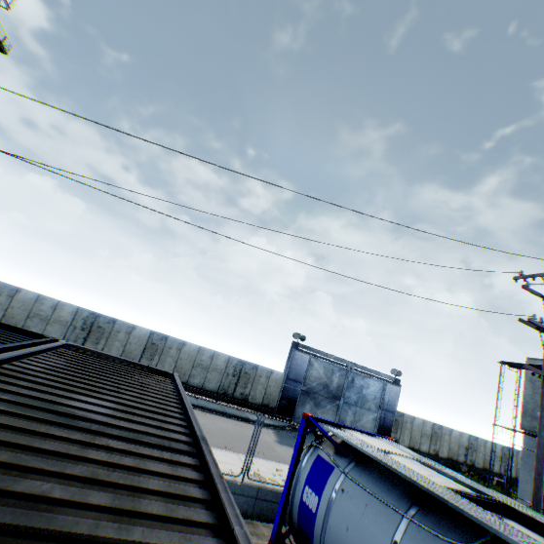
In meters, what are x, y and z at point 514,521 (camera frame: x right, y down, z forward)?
(3.96, 4.07, 5.08)

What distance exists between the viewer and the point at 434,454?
2965 centimetres

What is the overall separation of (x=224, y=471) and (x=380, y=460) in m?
7.30

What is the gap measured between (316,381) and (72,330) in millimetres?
18659

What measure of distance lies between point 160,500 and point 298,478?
629 centimetres

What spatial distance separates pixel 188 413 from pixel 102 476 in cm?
209

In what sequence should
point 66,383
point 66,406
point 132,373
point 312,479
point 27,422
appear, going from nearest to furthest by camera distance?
point 27,422, point 66,406, point 66,383, point 132,373, point 312,479

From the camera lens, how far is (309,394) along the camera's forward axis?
85.0 feet

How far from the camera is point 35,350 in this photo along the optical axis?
4885 millimetres

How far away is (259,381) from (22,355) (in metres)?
21.7

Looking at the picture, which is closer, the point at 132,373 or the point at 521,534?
the point at 521,534

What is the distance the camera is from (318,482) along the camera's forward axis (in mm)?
6663

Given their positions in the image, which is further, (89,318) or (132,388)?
(89,318)

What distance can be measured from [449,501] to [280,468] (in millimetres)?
10358

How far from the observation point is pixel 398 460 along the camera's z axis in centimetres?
592

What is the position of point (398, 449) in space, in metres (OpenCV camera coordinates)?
(2.97, 4.19, 7.31)

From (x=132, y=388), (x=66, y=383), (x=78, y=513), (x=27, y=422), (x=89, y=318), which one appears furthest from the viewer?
(x=89, y=318)

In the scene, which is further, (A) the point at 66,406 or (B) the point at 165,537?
(A) the point at 66,406

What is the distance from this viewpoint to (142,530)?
171cm

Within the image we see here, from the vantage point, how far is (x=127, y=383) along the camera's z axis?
520 cm

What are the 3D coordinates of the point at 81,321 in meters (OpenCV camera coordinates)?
(-12.82, 3.34, 20.97)

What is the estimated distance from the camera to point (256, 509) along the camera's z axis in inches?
404

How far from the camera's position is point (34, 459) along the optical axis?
2.06m
